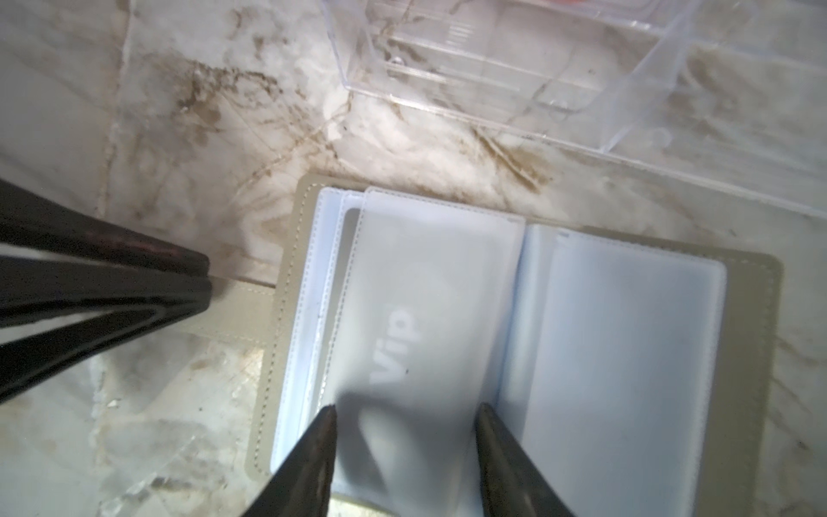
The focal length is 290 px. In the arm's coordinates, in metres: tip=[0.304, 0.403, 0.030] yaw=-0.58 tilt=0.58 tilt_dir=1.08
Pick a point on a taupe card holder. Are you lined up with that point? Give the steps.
Taupe card holder: at (751, 358)
Going straight down, the gripper lands at: (409, 422)
Gap right in the image: about 0.114 m
Gap up in the image: about 0.021 m
Image right, in the arm's axes = (cos(yaw), sin(yaw)) = (cos(-0.58), sin(-0.58)) = (0.836, -0.548)
Image up, in the arm's axes = (-sin(yaw), cos(yaw)) = (0.548, 0.836)
Move = gap right * image right + gap up * image up = 0.114 * (0.836, -0.548) + 0.021 * (0.548, 0.836) = (0.107, -0.045) m
Goal = tip + move = (0.304, 0.403) + (0.107, -0.045) = (0.411, 0.358) m
Distance to move = sqrt(0.107^2 + (-0.045)^2) = 0.116 m
Lined up (within 0.02 m)? 0.116 >= 0.02, so no
